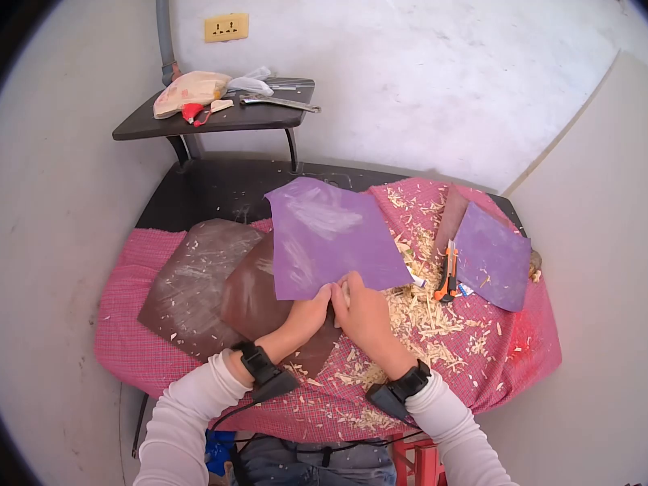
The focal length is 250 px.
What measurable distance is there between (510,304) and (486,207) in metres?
0.318

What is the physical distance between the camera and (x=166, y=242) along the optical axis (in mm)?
457

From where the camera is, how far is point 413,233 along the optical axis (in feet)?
1.732

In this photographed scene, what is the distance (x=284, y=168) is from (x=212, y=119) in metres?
0.308

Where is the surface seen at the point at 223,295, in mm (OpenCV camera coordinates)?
(-173, 87, 395)

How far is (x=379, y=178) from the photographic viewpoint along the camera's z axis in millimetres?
643

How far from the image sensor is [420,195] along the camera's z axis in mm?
610

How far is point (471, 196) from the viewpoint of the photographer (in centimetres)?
62.7

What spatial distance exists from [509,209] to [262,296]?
767 millimetres

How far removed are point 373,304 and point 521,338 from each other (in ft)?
1.266

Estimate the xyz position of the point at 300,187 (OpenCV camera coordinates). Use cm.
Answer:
(-4.0, -9.4, 41.7)

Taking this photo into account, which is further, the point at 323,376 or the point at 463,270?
the point at 463,270

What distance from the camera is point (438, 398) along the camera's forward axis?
10.97 inches

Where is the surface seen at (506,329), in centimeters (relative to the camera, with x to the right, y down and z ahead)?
(37.5, 17.6, 39.0)

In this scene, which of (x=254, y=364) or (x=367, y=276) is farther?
(x=367, y=276)

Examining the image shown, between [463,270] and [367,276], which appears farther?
[463,270]

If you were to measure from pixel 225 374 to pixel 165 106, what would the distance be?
0.432m

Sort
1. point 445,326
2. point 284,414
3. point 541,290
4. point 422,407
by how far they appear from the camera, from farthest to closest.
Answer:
point 541,290 > point 445,326 > point 284,414 > point 422,407

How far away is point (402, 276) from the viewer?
1.465 feet

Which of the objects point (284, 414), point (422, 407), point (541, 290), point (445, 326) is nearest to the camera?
point (422, 407)

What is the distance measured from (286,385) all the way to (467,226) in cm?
54.2

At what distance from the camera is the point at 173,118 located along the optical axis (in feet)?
1.094

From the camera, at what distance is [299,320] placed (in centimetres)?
32.9
